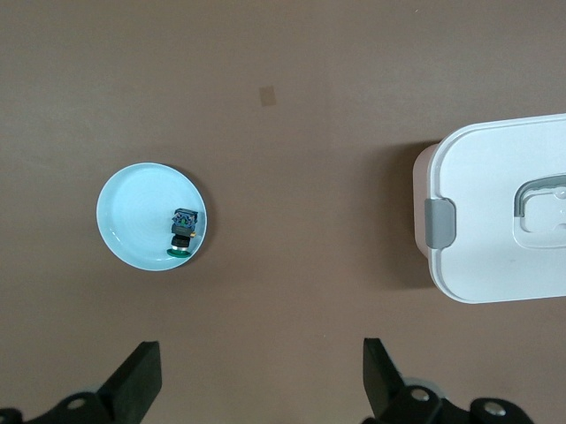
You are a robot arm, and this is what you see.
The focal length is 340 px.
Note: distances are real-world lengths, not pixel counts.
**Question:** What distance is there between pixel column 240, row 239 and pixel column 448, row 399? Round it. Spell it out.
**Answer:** fifty-one centimetres

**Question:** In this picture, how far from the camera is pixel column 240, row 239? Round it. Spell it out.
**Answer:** sixty centimetres

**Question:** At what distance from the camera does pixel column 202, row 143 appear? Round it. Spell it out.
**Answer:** fifty-six centimetres

